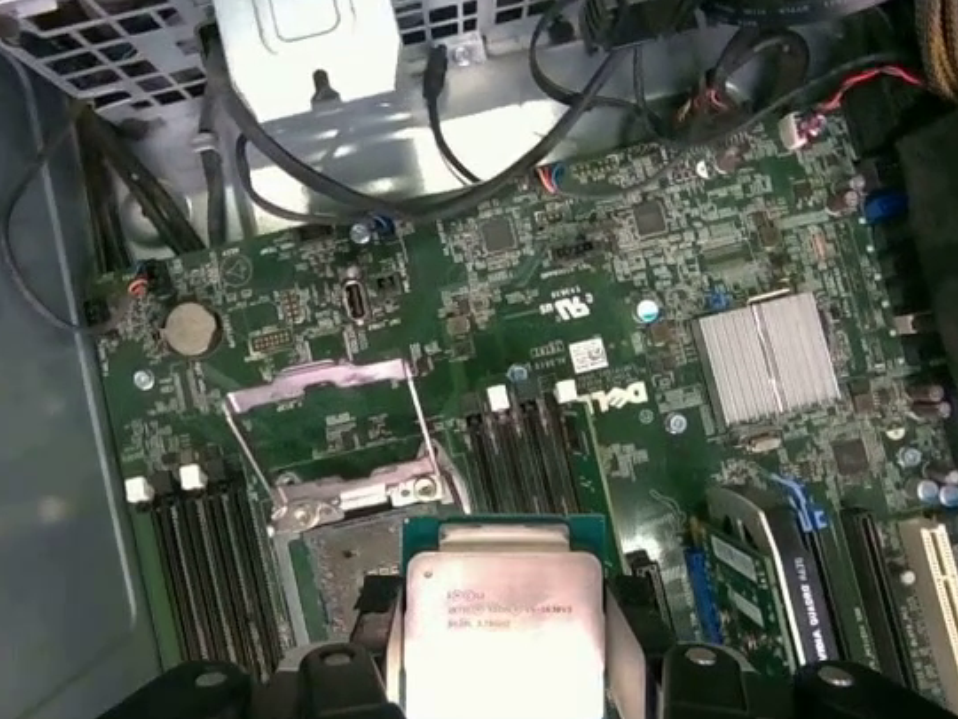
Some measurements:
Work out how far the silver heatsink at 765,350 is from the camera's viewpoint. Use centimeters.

That's 25.9 cm.

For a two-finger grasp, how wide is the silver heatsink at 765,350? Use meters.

Looks like 0.044 m.

